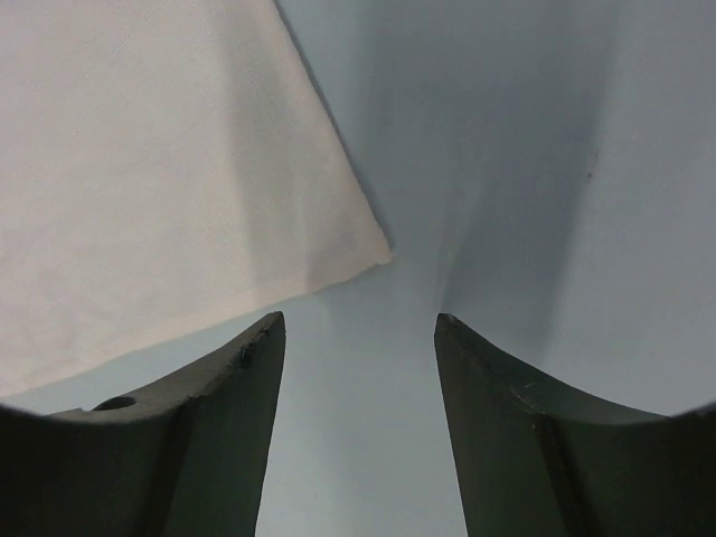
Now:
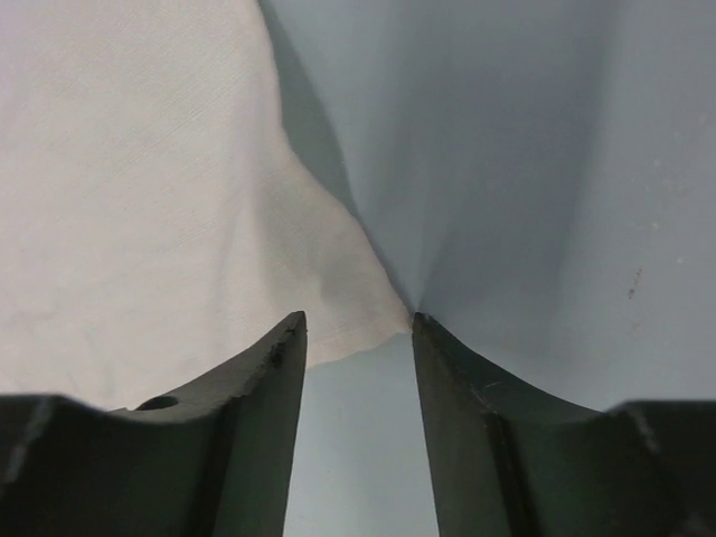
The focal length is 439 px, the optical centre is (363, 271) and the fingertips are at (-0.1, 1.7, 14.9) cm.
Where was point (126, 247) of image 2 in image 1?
[81, 177]
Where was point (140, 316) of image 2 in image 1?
[99, 253]
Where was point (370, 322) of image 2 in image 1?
[349, 252]
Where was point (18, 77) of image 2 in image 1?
out of view
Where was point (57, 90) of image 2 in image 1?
out of view
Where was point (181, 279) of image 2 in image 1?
[144, 208]
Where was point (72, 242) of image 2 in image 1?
[22, 176]
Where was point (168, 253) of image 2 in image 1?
[127, 180]
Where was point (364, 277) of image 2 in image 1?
[346, 205]
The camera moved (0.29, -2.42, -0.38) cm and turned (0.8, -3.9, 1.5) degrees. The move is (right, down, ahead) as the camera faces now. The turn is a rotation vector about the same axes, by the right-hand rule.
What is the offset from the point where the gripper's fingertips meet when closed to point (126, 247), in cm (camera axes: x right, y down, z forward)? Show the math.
Match in image 1: (81, 177)
Lens distortion: small
Corrected for the turn = (81, 177) rotated by (-0.8, 3.9, -1.5) degrees = (120, 194)
Shift in y = 194 - 247 = -53 px
Pixels from centre = 194 - 271 = -77 px
Depth = (focal length × move down - pixels from centre × move ahead) / shift = (439 × (-2.42) - (-77) × (-0.38)) / (-53) = (-1062.38 - 29.26) / (-53) = -1091.64 / (-53) = 20.6 cm
Right of the camera = (x - centre x) × depth / focal length = (126 - 363) × 20.6 / 439 = -11.1 cm
Down from the camera = (y - centre y) × depth / focal length = (247 - 271) × 20.6 / 439 = -1.1 cm
From the fingertips = (right, down, depth) - fingertips = (-11.1, -1.1, 20.6) - (-0.1, 1.7, 14.9) = (-11.0, -2.8, 5.7) cm
Is that point where the fingertips would close? no
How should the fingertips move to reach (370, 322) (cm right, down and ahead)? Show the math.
Match in image 1: (349, 252)
Lens distortion: small
Corrected for the turn = (349, 252) rotated by (-0.8, 3.9, -1.5) degrees = (378, 258)
Shift in y = 258 - 322 = -64 px
Pixels from centre = 258 - 271 = -13 px
Depth = (focal length × move down - pixels from centre × move ahead) / shift = (439 × (-2.42) - (-13) × (-0.38)) / (-64) = (-1062.38 - 4.94) / (-64) = -1067.32 / (-64) = 16.7 cm
Right of the camera = (x - centre x) × depth / focal length = (370 - 363) × 16.7 / 439 = 0.3 cm
Down from the camera = (y - centre y) × depth / focal length = (322 - 271) × 16.7 / 439 = 1.9 cm
From the fingertips = (right, down, depth) - fingertips = (0.3, 1.9, 16.7) - (-0.1, 1.7, 14.9) = (0.4, 0.2, 1.8) cm
Is that point where the fingertips would close? maybe
